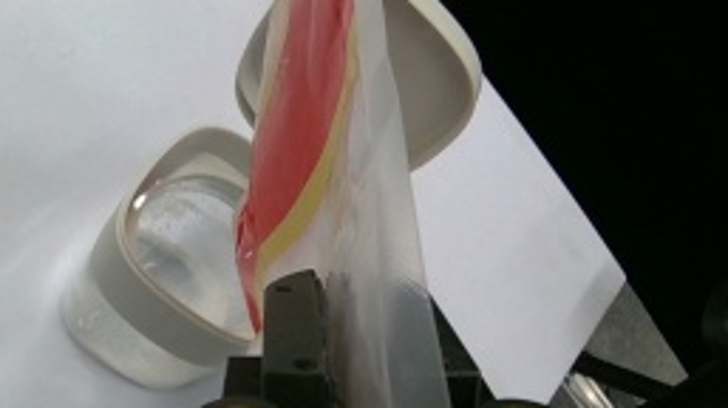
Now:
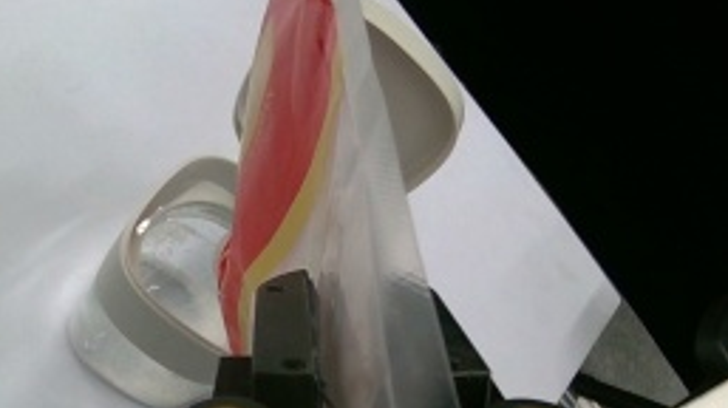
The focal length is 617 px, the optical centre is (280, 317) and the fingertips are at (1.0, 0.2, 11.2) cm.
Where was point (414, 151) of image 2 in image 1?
[425, 124]
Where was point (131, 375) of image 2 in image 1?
[127, 355]
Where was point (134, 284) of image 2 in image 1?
[130, 262]
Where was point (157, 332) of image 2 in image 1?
[154, 312]
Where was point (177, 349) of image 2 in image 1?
[174, 330]
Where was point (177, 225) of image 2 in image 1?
[175, 199]
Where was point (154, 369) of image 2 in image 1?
[151, 350]
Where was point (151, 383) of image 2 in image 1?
[148, 364]
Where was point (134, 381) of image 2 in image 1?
[130, 361]
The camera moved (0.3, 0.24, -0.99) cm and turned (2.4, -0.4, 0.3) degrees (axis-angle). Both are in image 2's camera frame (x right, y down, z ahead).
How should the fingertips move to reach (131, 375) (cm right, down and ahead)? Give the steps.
Same point in image 1: (127, 355)
Lens distortion: small
Without the rotation = (127, 355) rotated by (-2.4, 0.4, -0.3) degrees = (131, 382)
Shift in y = 382 - 375 = 7 px, too small to triangulate
Estimated depth ≈ 28.1 cm
Right of the camera = (x - centre x) × depth / focal length = (131 - 280) × 28.1 / 617 = -6.8 cm
Down from the camera = (y - centre y) × depth / focal length = (375 - 317) × 28.1 / 617 = 2.6 cm
From the fingertips = (right, down, depth) - fingertips = (-6.8, 2.6, 28.1) - (1.0, 0.2, 11.2) = (-7.8, 2.4, 16.9) cm
Between the fingers? no
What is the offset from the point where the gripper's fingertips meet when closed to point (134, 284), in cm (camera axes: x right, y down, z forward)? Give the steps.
Same point in image 1: (130, 262)
Lens distortion: small
Without the rotation = (130, 262) rotated by (-2.4, 0.4, -0.3) degrees = (135, 289)
Shift in y = 289 - 284 = 5 px, too small to triangulate
Estimated depth ≈ 20.8 cm
Right of the camera = (x - centre x) × depth / focal length = (134 - 280) × 20.8 / 617 = -4.9 cm
Down from the camera = (y - centre y) × depth / focal length = (284 - 317) × 20.8 / 617 = -1.1 cm
From the fingertips = (right, down, depth) - fingertips = (-4.9, -1.1, 20.8) - (1.0, 0.2, 11.2) = (-5.9, -1.3, 9.6) cm
Between the fingers? no
